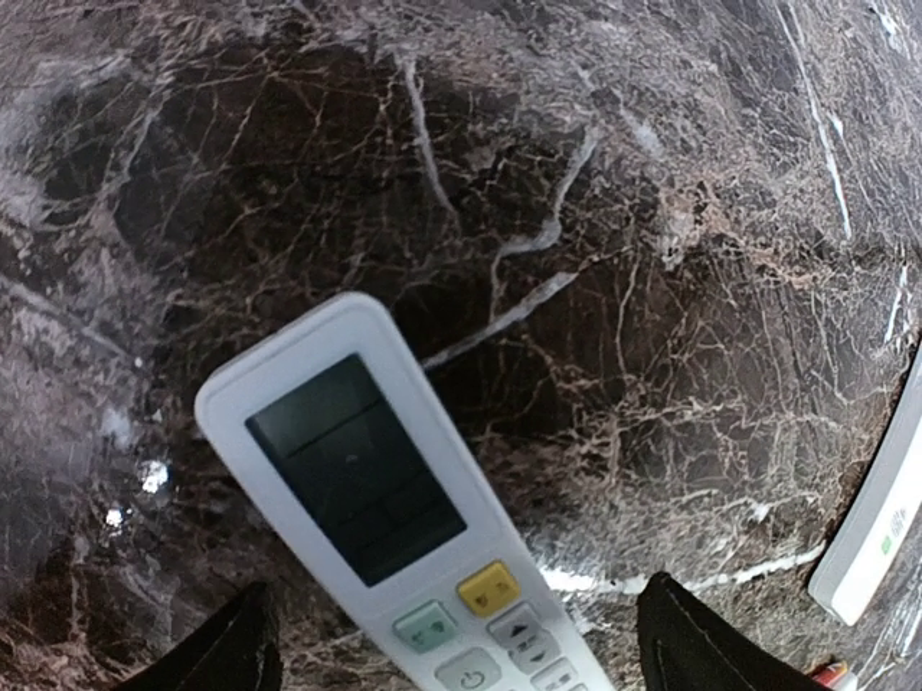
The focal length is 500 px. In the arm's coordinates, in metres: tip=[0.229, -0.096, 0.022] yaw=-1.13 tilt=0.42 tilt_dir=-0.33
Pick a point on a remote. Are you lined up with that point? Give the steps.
Remote: at (376, 491)
Going straight down, the gripper lands at: (460, 608)
Error right in the picture ≈ -0.016 m
Error up in the picture ≈ 0.032 m
Picture right, in the arm's axes = (cos(yaw), sin(yaw)) = (cos(-1.13), sin(-1.13)) = (0.427, -0.904)
Picture up, in the arm's axes = (-sin(yaw), cos(yaw)) = (0.904, 0.427)
Move = error right * picture right + error up * picture up = -0.016 * (0.427, -0.904) + 0.032 * (0.904, 0.427) = (0.022, 0.028) m
New position = tip + move = (0.229, -0.096) + (0.022, 0.028) = (0.251, -0.068) m
Length of the move = sqrt(0.022^2 + 0.028^2) = 0.036 m
Lined up (within 0.02 m)? 0.036 >= 0.02, so no
